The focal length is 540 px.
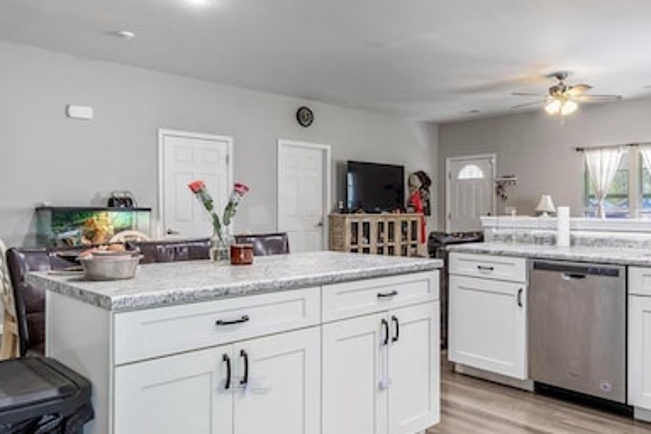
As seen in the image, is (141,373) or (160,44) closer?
(141,373)

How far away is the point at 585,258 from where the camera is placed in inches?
114

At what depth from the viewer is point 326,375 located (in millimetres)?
2128

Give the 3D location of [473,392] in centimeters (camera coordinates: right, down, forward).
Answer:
(94, 110, 330)

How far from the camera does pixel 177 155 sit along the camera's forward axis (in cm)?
634

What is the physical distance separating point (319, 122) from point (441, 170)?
9.08 ft

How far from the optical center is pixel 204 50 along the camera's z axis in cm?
532

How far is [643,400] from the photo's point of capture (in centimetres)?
267

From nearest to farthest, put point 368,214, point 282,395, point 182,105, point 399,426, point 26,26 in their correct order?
point 282,395, point 399,426, point 26,26, point 182,105, point 368,214

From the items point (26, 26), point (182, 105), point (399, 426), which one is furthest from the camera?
point (182, 105)

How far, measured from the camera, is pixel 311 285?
209cm

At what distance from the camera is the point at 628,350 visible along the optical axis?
2.72 m

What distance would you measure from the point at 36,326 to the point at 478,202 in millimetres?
7209

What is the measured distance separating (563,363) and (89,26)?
4.44 meters

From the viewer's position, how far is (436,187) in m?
9.44

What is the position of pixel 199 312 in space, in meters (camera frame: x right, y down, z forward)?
(-0.39, 0.30, 1.79)

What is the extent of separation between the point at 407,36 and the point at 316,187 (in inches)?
131

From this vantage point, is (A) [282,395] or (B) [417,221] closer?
(A) [282,395]

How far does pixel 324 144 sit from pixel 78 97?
10.4ft

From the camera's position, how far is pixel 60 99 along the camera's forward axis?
18.4 feet

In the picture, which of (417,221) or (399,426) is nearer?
(399,426)

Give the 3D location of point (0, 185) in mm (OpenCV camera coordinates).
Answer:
(-2847, -277, 5284)

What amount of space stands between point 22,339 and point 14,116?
3.16 meters
